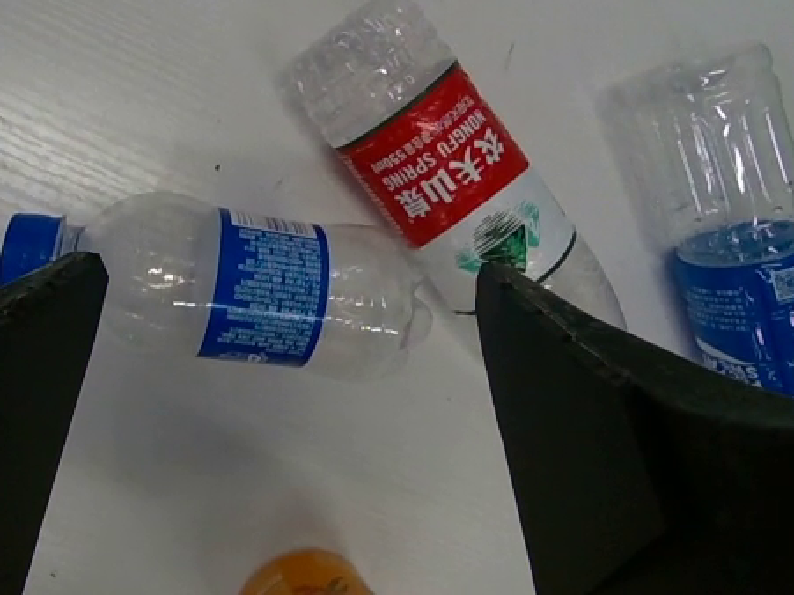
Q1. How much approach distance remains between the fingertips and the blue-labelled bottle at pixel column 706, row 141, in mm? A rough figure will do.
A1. 150 millimeters.

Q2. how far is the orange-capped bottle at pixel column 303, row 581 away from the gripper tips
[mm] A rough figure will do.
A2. 184 millimeters.

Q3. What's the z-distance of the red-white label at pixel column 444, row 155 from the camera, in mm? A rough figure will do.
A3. 259 millimeters.

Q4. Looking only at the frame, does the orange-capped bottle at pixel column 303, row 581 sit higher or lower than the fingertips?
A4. Lower.

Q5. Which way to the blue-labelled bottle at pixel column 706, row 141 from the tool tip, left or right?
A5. Right.

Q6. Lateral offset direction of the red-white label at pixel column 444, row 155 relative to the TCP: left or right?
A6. Right.

